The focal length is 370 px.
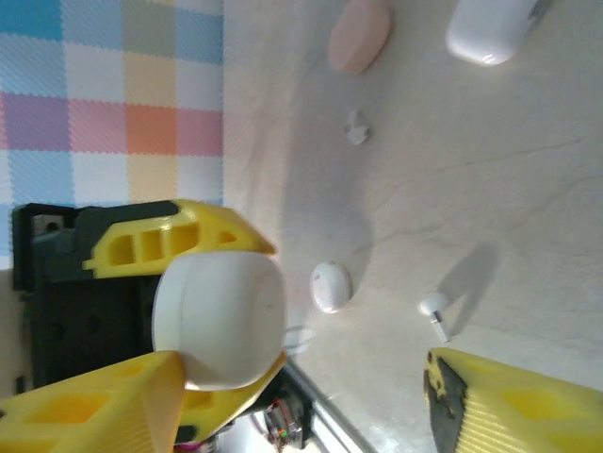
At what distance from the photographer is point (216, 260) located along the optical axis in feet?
0.35

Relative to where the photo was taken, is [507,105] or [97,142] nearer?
[507,105]

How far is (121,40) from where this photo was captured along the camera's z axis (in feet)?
2.08

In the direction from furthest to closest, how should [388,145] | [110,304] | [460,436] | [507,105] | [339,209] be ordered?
[339,209] → [388,145] → [507,105] → [110,304] → [460,436]

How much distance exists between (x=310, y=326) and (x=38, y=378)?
31.2 cm

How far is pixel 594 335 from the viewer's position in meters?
0.17

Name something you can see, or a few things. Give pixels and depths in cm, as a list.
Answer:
- pink case (360,35): 27.7 cm

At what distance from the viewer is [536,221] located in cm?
19.3

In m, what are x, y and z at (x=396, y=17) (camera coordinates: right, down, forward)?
(0.074, -0.157, 0.275)

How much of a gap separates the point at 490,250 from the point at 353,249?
137mm

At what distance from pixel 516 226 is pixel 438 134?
0.263 ft

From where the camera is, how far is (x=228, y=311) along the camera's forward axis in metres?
0.10

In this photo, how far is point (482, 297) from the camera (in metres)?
0.22

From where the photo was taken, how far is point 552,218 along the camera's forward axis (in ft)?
0.61

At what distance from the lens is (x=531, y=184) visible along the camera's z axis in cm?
19.5

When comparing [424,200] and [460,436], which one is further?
[424,200]

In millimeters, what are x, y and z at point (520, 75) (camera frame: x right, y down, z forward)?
(120, -81, 196)

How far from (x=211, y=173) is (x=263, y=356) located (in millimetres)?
674
